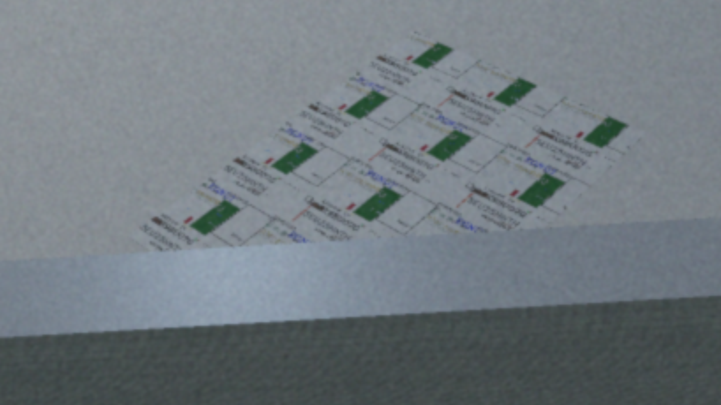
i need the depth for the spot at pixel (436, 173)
836 millimetres
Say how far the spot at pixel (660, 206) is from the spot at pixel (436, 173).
149 millimetres
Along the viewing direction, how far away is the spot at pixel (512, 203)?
809 millimetres
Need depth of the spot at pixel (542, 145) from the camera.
851 millimetres
